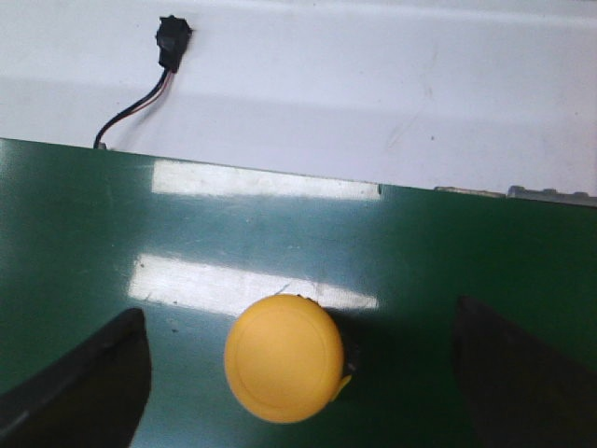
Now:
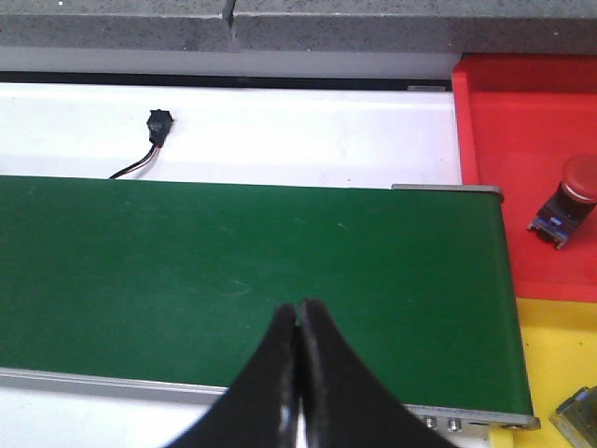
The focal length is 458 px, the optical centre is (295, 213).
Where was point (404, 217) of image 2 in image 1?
[523, 248]
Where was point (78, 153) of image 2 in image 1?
[72, 76]
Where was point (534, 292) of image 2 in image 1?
out of view
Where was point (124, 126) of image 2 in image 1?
[128, 37]
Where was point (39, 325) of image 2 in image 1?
[14, 356]
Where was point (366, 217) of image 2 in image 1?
[461, 242]
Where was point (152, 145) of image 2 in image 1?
[163, 70]
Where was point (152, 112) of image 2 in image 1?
[163, 20]
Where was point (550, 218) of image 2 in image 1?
out of view
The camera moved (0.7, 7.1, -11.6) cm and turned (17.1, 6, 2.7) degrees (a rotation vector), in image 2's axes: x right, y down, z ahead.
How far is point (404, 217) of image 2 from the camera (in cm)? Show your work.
Same point in image 1: (523, 248)
Lens distortion: small
Without the rotation = (523, 248) rotated by (-17.1, -6, -2.7) degrees = (483, 378)
Parallax in y = 378 − 217 = 161 px
Pixels from centre = 378 − 213 = 165 px
Depth = (focal length × move down − pixels from centre × move ahead) / parallax = (458 × 7.1 − 165 × (-11.6)) / 161 = (3251.8 − (-1914)) / 161 = 5165.8 / 161 = 32.1 cm
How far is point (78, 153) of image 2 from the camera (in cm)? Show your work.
Same point in image 1: (72, 76)
Lens distortion: small
Without the rotation = (72, 76) rotated by (-17.1, -6, -2.7) degrees = (17, 225)
Parallax in y = 225 − 153 = 72 px
Pixels from centre = 225 − 213 = 12 px
Depth = (focal length × move down − pixels from centre × move ahead) / parallax = (458 × 7.1 − 12 × (-11.6)) / 72 = (3251.8 − (-139.2)) / 72 = 3391 / 72 = 47.1 cm
